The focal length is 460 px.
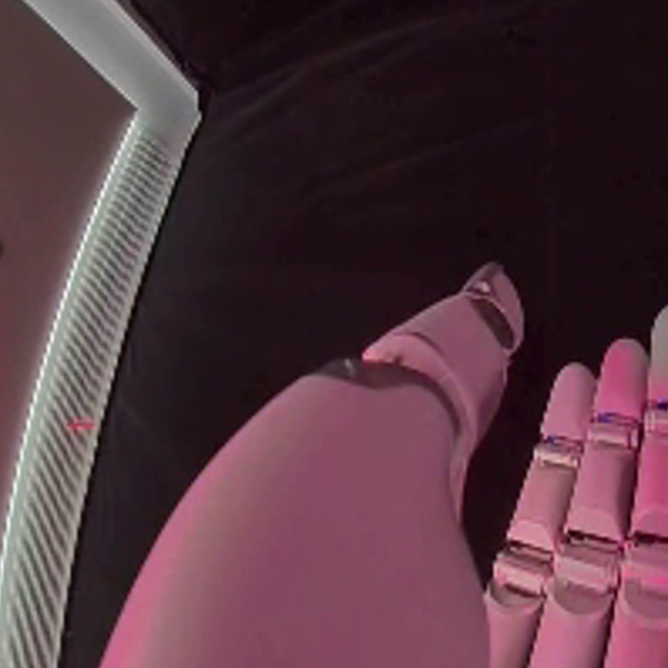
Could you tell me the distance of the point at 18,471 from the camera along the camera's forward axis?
1.196 meters

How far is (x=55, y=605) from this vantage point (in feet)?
3.756

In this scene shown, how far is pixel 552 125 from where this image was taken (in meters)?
0.807

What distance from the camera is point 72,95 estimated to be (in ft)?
4.932

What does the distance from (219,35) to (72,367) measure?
1.062 meters

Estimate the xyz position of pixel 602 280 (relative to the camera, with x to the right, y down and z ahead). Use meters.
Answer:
(0.412, -0.083, 0.638)

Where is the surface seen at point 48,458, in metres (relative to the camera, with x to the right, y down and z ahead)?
(-0.891, 0.258, 1.263)

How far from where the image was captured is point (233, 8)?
1.541 meters

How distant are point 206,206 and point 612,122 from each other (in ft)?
3.682

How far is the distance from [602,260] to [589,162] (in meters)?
0.178

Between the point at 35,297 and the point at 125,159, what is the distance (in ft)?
1.710

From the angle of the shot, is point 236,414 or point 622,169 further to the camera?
point 236,414

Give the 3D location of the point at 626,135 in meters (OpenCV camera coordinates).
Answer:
(0.510, -0.317, 0.710)

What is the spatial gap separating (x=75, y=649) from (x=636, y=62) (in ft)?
5.976

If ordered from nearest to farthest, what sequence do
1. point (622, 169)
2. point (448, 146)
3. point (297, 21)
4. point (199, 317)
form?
point (622, 169) < point (448, 146) < point (199, 317) < point (297, 21)

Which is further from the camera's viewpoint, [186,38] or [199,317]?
[186,38]

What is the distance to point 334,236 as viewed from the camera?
1014 mm

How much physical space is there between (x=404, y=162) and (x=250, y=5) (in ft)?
3.170

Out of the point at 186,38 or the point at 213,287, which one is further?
the point at 186,38

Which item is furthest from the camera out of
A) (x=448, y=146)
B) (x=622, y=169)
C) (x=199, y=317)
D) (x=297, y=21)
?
(x=297, y=21)

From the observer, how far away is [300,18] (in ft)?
5.078

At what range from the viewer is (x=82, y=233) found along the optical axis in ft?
4.932

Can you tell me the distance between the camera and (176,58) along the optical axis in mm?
1675
